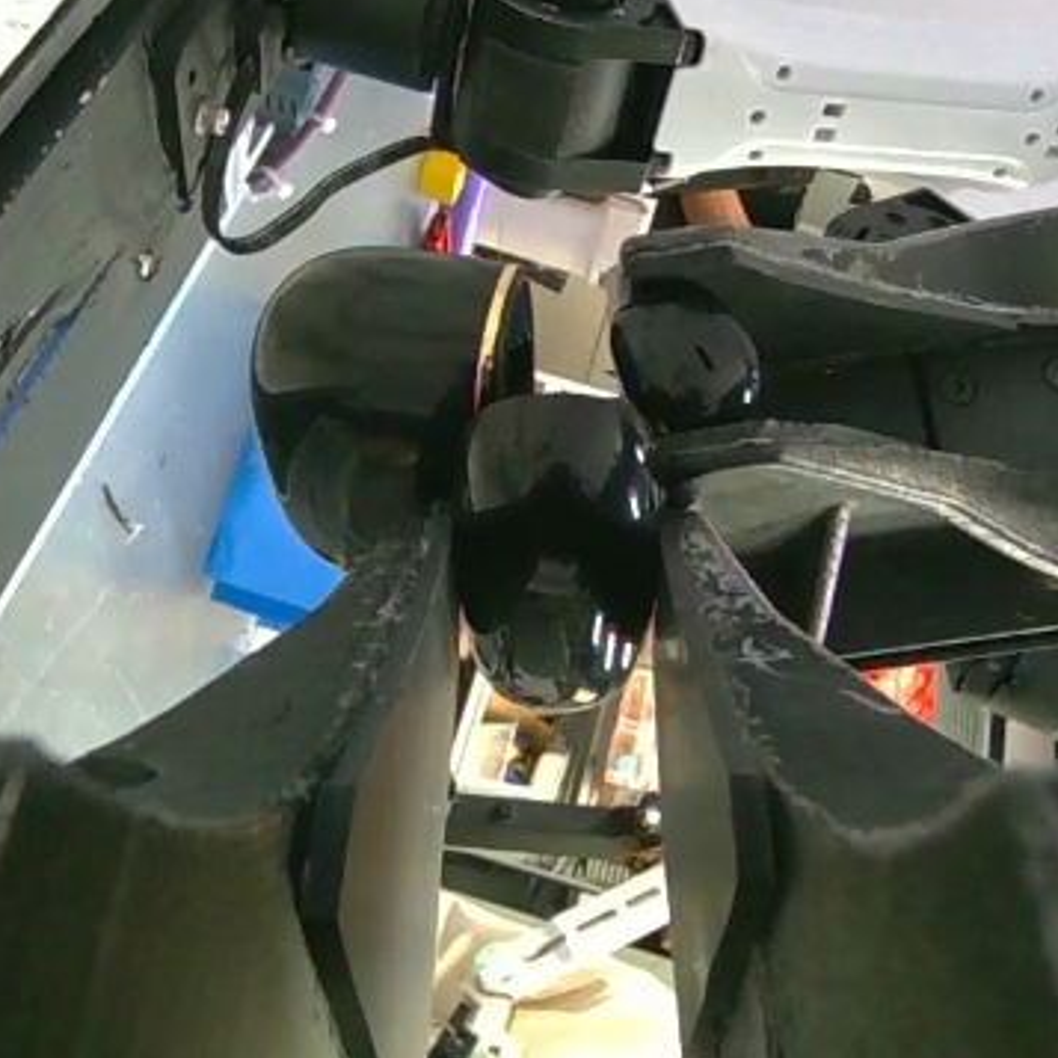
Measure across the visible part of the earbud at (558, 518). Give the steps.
Physical size ≈ 3.4 cm
Endpoints: (551, 709), (563, 396)
Size in the image = √((563 − 551)² + (709 − 396)²) = 313 px
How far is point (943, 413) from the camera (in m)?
0.213
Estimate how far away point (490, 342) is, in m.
0.135
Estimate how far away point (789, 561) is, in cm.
18.3
